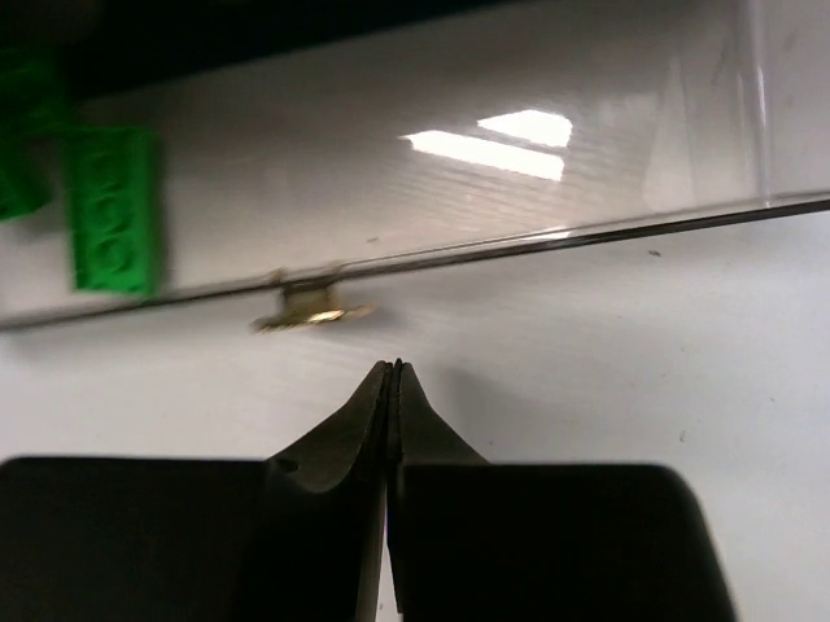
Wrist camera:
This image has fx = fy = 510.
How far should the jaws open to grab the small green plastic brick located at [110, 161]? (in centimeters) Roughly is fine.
3
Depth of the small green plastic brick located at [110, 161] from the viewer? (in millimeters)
193
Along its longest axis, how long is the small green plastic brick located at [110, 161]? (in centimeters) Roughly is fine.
6
